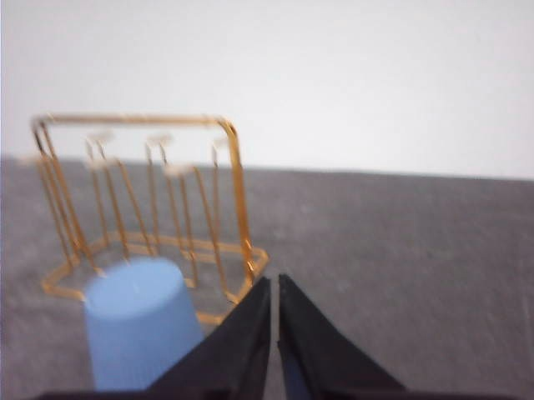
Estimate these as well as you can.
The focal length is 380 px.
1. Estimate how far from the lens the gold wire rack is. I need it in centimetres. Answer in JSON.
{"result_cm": 46.7}
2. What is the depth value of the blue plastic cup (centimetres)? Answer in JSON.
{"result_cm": 20.9}
